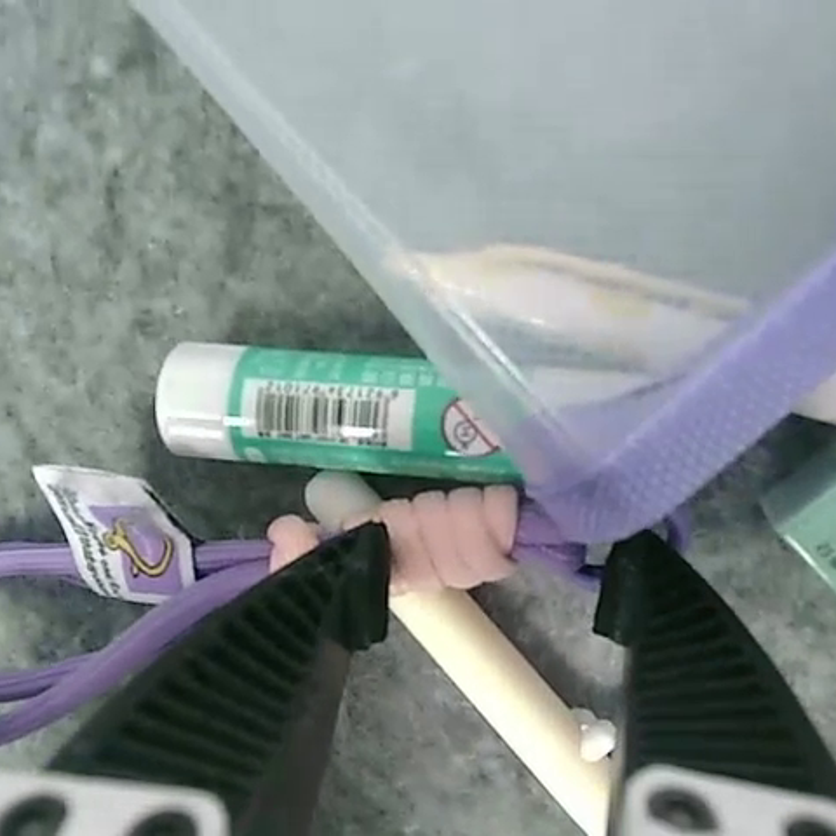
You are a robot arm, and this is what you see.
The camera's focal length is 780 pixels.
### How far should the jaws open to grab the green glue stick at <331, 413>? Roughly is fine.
In reality, the green glue stick at <331, 413> is 2 cm wide.

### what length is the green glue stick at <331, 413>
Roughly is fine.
Measured along its longest side, the green glue stick at <331, 413> is about 5 cm.

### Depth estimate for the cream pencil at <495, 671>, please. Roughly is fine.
The cream pencil at <495, 671> has a depth from the camera of 14 cm.

